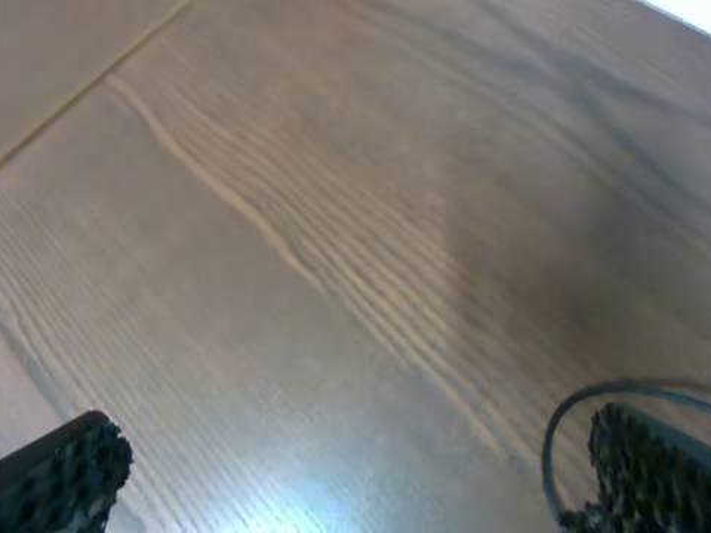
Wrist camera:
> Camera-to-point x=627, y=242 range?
Around 32.7 cm.
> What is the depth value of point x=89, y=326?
Around 35.3 cm.
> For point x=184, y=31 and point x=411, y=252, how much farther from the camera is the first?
Around 9.1 cm.
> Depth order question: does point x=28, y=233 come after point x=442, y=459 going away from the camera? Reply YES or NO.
YES.
